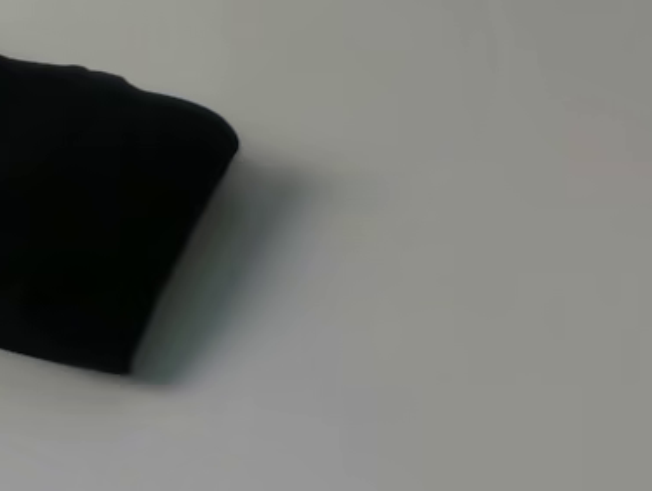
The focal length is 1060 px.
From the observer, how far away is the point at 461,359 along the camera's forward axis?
47.7 centimetres

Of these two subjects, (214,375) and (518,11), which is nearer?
(214,375)

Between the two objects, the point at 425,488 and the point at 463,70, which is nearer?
the point at 425,488

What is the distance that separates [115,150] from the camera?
52.5cm

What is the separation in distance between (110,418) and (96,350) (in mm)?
31

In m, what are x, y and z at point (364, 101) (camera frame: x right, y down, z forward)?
(0.022, -0.081, 0.595)

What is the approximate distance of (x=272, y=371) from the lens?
1.529 ft

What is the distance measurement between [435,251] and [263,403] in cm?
12.3

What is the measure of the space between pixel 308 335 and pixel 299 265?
42 millimetres

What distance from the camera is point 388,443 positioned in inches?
17.54

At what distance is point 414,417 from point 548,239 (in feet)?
0.431

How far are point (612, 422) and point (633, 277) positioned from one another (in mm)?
88

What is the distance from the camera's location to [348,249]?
51.8 centimetres

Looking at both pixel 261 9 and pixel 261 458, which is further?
pixel 261 9

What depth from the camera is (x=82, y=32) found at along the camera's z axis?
2.032 ft

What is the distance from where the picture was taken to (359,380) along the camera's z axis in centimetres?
46.6

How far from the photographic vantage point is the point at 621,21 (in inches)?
26.13

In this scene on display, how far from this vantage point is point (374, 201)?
0.541 meters

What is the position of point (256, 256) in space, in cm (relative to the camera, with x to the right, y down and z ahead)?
(-3.4, 0.5, 51.1)

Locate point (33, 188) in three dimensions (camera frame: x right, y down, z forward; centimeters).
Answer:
(-13.8, -2.7, 50.5)

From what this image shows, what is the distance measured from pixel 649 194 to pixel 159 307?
0.264 meters
